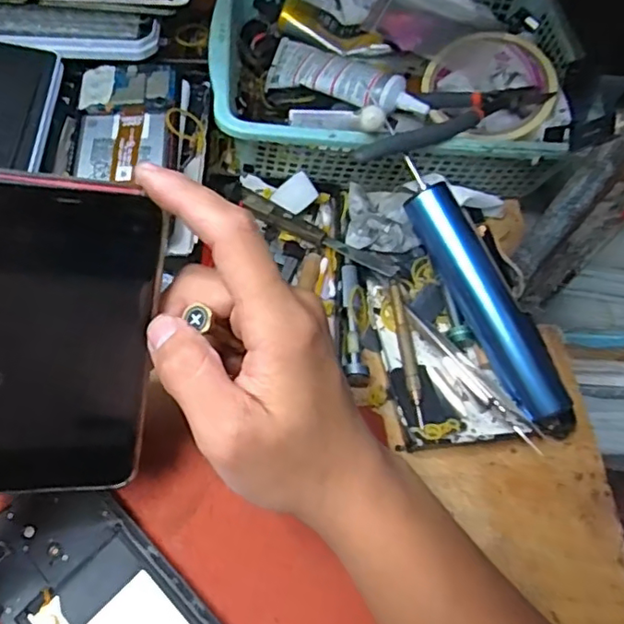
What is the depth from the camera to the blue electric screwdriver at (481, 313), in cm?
35.9
